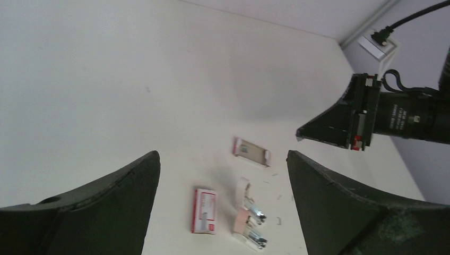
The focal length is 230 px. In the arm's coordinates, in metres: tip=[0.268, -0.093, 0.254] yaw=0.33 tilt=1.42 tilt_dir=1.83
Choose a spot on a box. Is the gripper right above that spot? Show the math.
Box: at (205, 196)
Where the gripper would land: (157, 214)
Gap right in the picture ≈ 0.069 m
Gap up in the picture ≈ 0.031 m
Picture right, in the arm's axes = (cos(yaw), sin(yaw)) = (cos(0.33), sin(0.33)) = (0.946, 0.324)
Picture up, in the arm's axes = (-sin(yaw), cos(yaw)) = (-0.324, 0.946)
Move = gap right · picture right + gap up · picture up = 0.069 · (0.946, 0.324) + 0.031 · (-0.324, 0.946) = (0.055, 0.052) m
New position = tip + move = (0.268, -0.093) + (0.055, 0.052) = (0.323, -0.041) m
Length of the move = √(0.055² + 0.052²) = 0.076 m
Lined up (within 0.02 m)? 0.076 ≥ 0.02, so no
